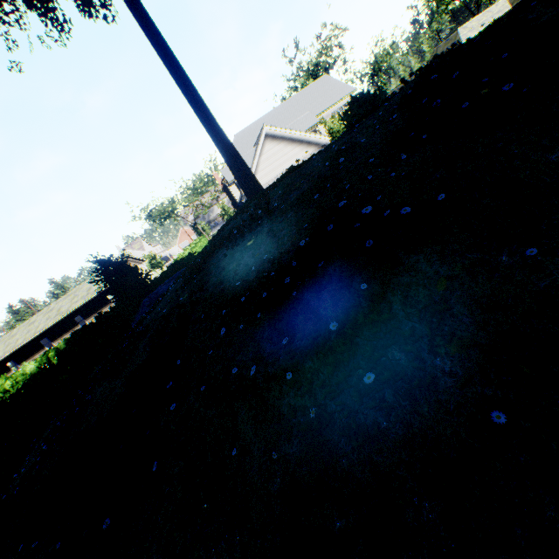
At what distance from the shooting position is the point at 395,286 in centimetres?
215

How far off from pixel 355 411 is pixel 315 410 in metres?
0.31

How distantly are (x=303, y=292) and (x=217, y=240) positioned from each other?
568 centimetres

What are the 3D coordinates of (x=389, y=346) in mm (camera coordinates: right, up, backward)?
(735, -444, -1858)

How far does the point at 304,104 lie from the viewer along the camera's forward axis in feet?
124

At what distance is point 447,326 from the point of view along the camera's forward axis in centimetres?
172

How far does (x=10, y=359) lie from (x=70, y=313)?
30.8ft

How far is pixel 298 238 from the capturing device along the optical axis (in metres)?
3.79

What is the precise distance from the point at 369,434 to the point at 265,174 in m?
27.6

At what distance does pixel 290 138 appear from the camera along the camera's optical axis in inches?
1046

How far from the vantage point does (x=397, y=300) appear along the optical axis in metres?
2.06

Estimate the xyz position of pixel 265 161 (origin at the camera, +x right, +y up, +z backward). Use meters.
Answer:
(-1.37, 11.25, -26.56)

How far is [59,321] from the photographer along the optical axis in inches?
1389

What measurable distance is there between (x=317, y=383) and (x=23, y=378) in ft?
102

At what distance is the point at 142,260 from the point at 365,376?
48984 millimetres

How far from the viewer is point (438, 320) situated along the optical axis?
5.83 feet

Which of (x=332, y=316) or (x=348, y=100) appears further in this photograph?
(x=348, y=100)

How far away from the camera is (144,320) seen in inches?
358

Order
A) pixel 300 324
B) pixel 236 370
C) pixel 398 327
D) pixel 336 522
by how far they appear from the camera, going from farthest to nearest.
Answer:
pixel 236 370 → pixel 300 324 → pixel 398 327 → pixel 336 522

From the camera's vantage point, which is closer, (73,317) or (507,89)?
(507,89)

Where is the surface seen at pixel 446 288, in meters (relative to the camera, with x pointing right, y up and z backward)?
(1.12, -0.06, -1.87)

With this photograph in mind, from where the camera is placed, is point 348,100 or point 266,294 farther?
point 348,100

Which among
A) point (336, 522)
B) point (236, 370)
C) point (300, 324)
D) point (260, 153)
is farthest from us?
point (260, 153)
